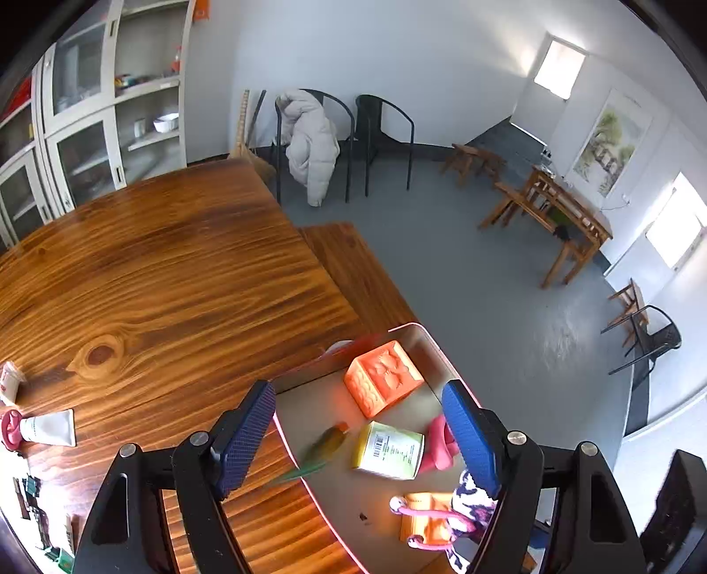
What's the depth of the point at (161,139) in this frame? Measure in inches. 37.1
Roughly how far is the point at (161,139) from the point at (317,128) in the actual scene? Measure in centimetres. 91.1
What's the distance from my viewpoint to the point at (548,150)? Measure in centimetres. 271.2
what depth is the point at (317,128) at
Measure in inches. 53.4
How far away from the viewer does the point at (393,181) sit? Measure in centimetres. 227.7
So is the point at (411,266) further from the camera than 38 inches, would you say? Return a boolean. true
